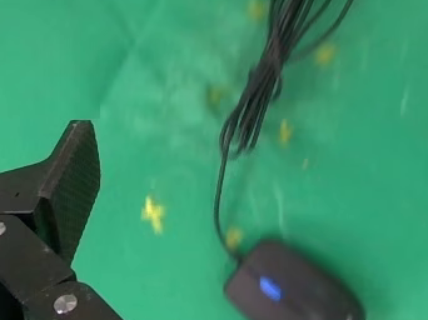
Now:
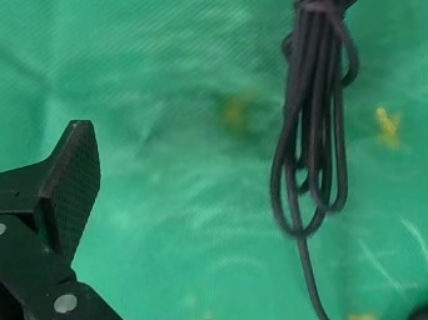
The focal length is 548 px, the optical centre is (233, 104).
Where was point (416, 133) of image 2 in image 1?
[297, 142]
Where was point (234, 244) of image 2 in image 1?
[186, 162]
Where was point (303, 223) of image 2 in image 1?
[225, 165]
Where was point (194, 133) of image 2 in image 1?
[190, 96]
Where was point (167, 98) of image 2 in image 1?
[184, 74]
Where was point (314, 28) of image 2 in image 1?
[266, 67]
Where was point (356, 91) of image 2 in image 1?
[274, 109]
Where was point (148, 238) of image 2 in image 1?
[146, 141]
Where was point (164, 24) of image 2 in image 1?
[198, 39]
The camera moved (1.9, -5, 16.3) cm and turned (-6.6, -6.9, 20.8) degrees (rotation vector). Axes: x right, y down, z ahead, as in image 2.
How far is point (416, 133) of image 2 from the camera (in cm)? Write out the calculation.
Same point in image 1: (297, 142)
Lens distortion: small
With the camera's turn undone = (297, 142) rotated by (6.6, 6.9, -20.8) degrees = (362, 42)
Disparity in y = 42 − 133 = -91 px
Pixels from centre = 42 − 104 = -62 px
Depth = (focal length × move down − pixels from centre × move ahead) / disparity = (548 × (-5) − (-62) × 16.3) / (-91) = (-2740 − (-1010.6)) / (-91) = -1729.4 / (-91) = 19.0 cm
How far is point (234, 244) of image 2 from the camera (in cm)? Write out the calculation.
Same point in image 1: (186, 162)
Lens distortion: small
With the camera's turn undone = (186, 162) rotated by (6.6, 6.9, -20.8) degrees = (263, 101)
Disparity in y = 101 − 244 = -143 px
Pixels from centre = 101 − 104 = -3 px
Depth = (focal length × move down − pixels from centre × move ahead) / disparity = (548 × (-5) − (-3) × 16.3) / (-143) = (-2740 − (-48.9)) / (-143) = -2691.1 / (-143) = 18.8 cm
